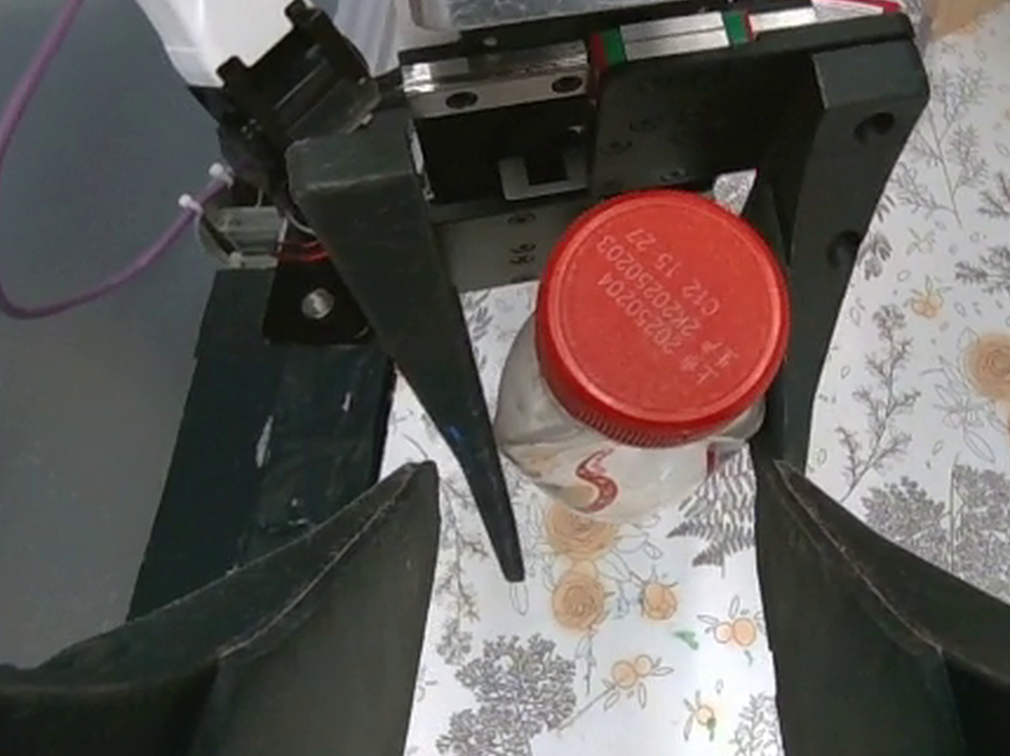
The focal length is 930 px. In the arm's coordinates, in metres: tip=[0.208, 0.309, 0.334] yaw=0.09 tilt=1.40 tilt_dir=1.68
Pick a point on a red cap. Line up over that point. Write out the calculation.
Red cap: at (663, 294)
Going straight down, the gripper lands at: (680, 754)
Offset right in the picture ~ 0.012 m
Offset up in the picture ~ 0.022 m
Picture right, in the arm's axes = (cos(yaw), sin(yaw)) = (cos(0.09), sin(0.09)) = (0.996, 0.090)
Picture up, in the arm's axes = (-sin(yaw), cos(yaw)) = (-0.090, 0.996)
Move = offset right * picture right + offset up * picture up = 0.012 * (0.996, 0.090) + 0.022 * (-0.090, 0.996) = (0.010, 0.023) m
Target = tip + move = (0.208, 0.309) + (0.010, 0.023) = (0.218, 0.332) m
Length of the move = sqrt(0.010**2 + 0.023**2) = 0.025 m
Already lined up (within 0.02 m)? 0.025 >= 0.02, so no
